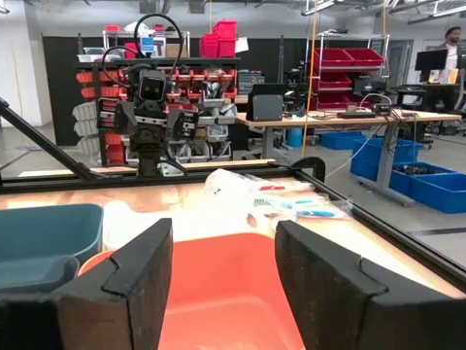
From the viewpoint of this photo, the orange plastic tray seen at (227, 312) is 36.4cm away.
With respect to the fingers, the orange plastic tray is located on the right.
In the gripper's own frame, the orange plastic tray's up/down displacement from the approach line is 22.1cm down.
